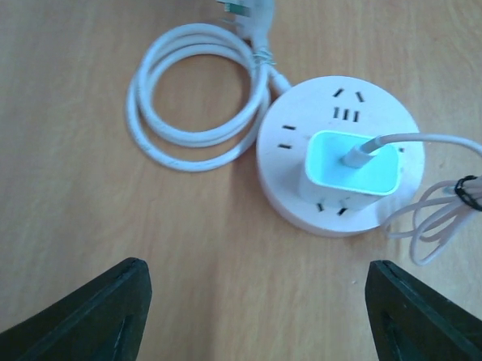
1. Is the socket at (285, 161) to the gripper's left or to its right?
Right.
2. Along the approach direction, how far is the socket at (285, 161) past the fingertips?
0.100 metres.
